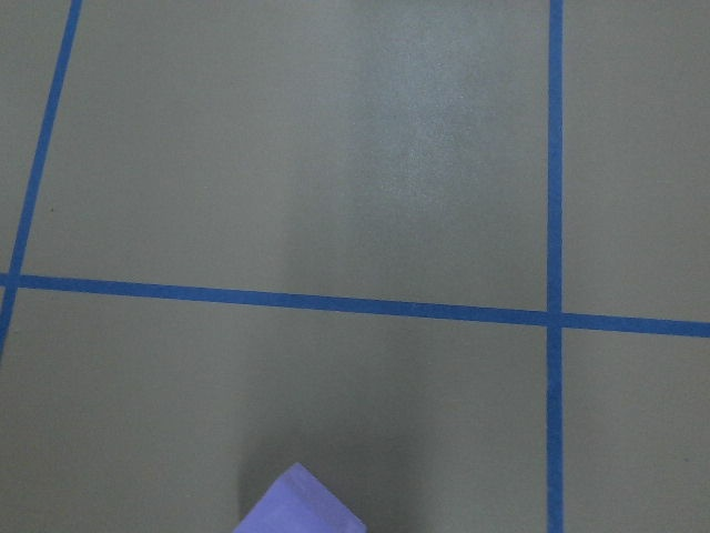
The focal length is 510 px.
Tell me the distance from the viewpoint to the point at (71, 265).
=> Approx. 0.389 meters.
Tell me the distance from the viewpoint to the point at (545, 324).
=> Approx. 0.348 meters.
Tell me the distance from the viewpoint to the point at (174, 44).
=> Approx. 0.419 meters.
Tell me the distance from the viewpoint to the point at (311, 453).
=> Approx. 0.346 meters.
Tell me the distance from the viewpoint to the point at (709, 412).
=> Approx. 0.328 meters.
